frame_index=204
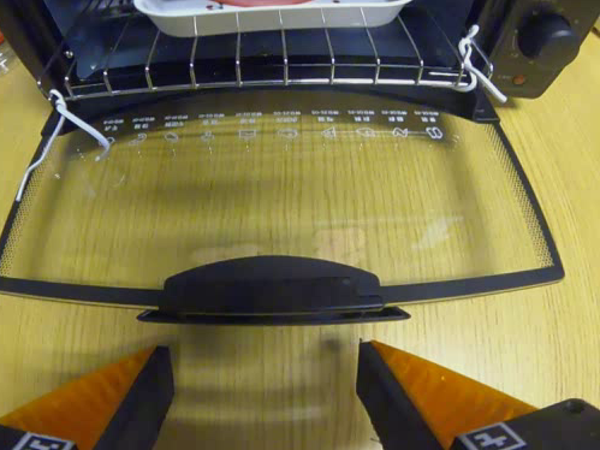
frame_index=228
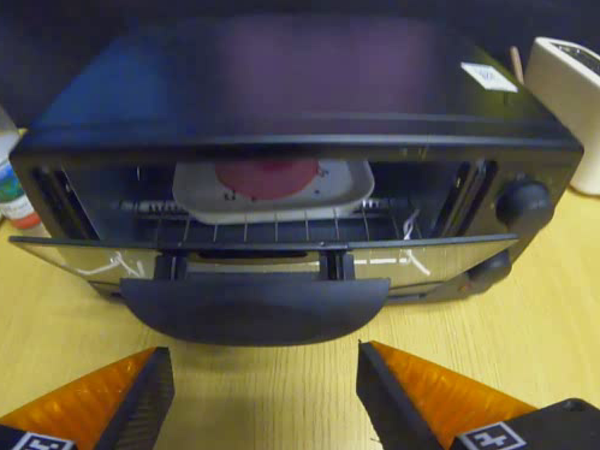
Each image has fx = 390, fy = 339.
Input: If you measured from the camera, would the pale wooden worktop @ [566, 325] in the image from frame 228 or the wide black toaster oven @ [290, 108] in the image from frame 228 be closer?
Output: the wide black toaster oven
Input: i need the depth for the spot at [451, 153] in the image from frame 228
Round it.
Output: 17 centimetres
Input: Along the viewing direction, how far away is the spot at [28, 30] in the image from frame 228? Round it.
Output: 49 centimetres
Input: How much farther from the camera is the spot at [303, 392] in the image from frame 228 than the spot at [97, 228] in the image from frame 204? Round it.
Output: 6 centimetres
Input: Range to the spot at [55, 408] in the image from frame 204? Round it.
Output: 9 centimetres
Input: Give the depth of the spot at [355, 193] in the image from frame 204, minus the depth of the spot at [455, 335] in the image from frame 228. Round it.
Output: -8 centimetres
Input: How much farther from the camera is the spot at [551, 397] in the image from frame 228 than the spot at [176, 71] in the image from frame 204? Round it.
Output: 4 centimetres
